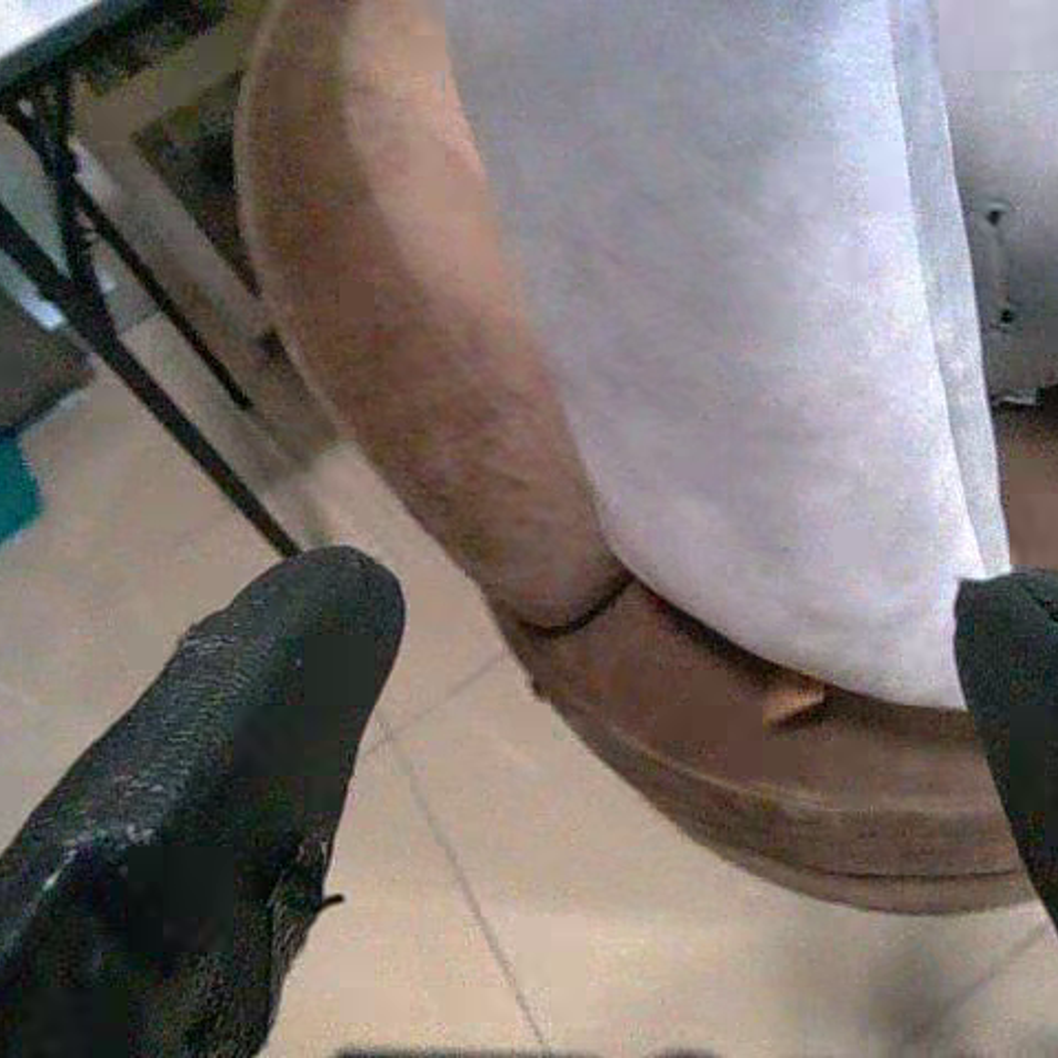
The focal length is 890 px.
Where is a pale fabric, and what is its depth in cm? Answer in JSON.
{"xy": [721, 175], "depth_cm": 26.6}
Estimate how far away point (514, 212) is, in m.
0.334
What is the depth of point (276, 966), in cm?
7.4
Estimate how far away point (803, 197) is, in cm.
26.5
